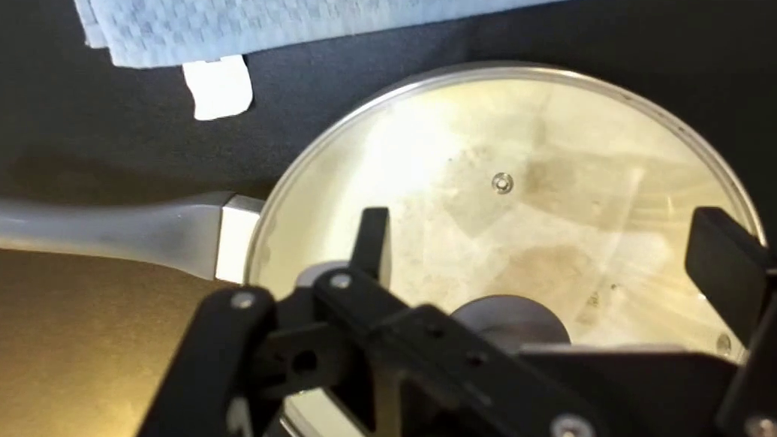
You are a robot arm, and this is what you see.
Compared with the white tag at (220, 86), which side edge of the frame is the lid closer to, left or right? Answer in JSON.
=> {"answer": "right"}
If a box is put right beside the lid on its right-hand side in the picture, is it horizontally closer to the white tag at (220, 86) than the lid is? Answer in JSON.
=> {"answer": "no"}
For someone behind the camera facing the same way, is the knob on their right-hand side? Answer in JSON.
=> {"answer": "yes"}
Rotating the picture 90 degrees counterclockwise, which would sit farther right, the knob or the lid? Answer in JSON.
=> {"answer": "the knob"}
